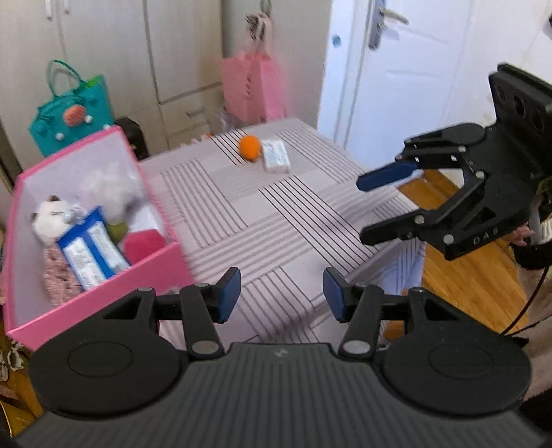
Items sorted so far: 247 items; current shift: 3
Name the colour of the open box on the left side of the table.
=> Pink
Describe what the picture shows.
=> A black robot gripper hangs over a table with a patterned cloth, where an open pink box of mixed items sits on the left and a black robot arm reaches in from the right.
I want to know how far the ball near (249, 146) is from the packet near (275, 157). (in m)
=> approx. 0.052 meters
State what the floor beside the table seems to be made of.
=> Wood
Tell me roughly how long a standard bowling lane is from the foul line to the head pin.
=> A standard bowling lane is about 18 metres (60 feet) from the foul line to the head pin.
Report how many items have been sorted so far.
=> 247 items
